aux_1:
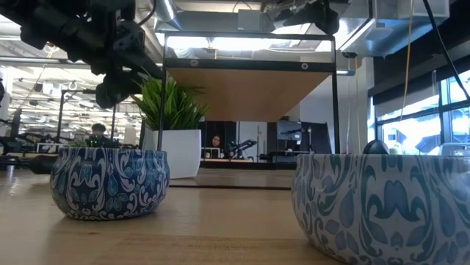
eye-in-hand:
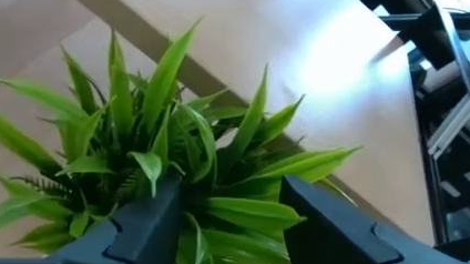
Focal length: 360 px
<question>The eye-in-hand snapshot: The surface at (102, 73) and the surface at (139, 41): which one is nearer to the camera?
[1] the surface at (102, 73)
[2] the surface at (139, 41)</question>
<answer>2</answer>
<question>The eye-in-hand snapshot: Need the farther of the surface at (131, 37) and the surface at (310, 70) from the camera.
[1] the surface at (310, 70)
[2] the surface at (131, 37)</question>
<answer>1</answer>
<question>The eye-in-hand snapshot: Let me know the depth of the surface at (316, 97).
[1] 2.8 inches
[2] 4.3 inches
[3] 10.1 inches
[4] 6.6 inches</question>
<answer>4</answer>
